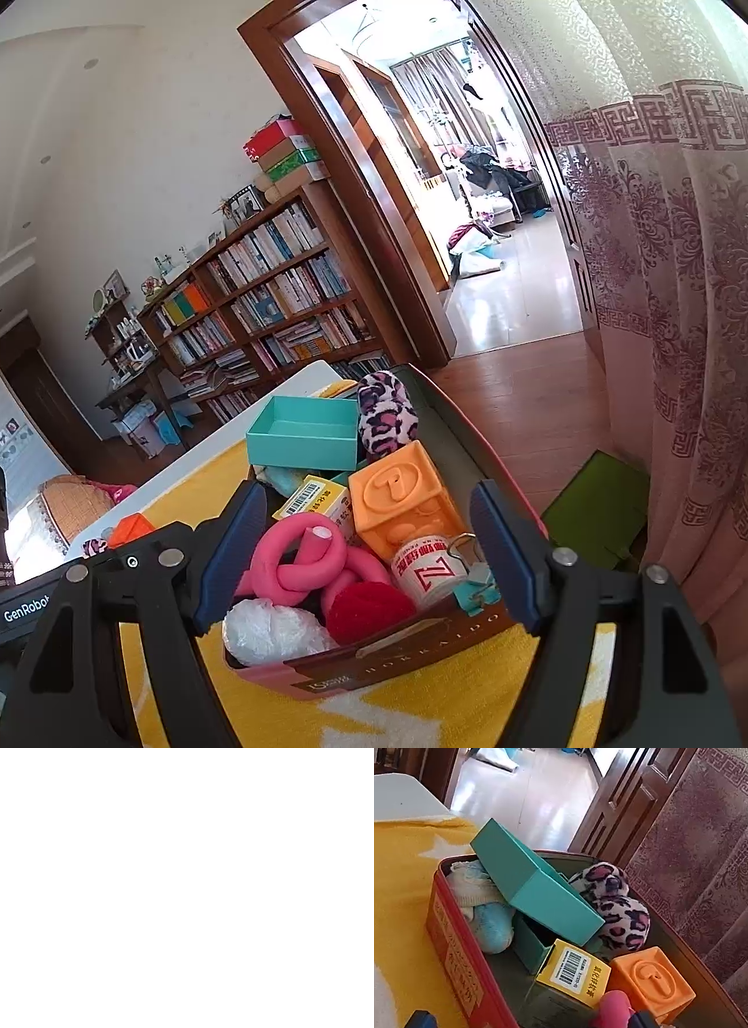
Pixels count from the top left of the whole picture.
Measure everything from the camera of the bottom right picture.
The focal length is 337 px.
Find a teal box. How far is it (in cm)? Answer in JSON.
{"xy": [538, 887], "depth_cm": 20.3}
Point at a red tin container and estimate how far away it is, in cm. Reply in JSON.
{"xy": [473, 1007], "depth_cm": 21.0}
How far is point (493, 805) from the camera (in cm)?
215.9
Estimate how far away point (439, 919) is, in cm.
24.1
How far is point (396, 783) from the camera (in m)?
0.464
